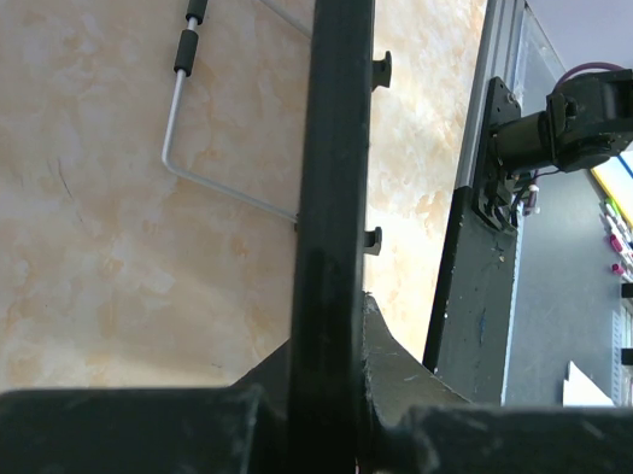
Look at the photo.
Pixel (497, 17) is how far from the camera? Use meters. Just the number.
0.627
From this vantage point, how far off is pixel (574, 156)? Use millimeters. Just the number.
470
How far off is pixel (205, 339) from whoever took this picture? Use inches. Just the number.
10.8
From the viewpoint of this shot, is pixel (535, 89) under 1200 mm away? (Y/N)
Y
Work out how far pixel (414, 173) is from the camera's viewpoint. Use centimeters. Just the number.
44.7
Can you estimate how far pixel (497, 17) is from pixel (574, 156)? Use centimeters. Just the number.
26.6
